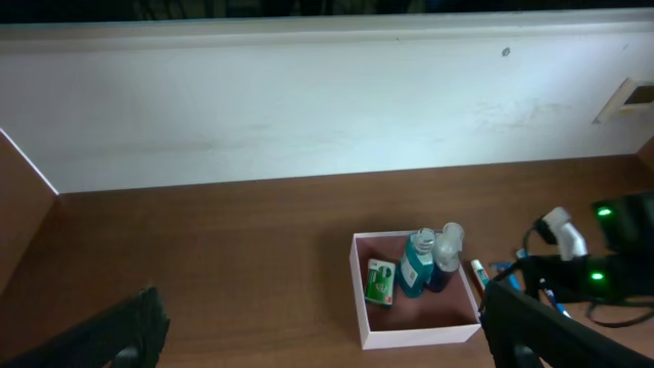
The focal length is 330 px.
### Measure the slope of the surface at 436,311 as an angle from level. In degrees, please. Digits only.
1

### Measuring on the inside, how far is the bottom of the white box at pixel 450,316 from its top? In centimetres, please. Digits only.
9

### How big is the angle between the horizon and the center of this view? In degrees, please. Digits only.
47

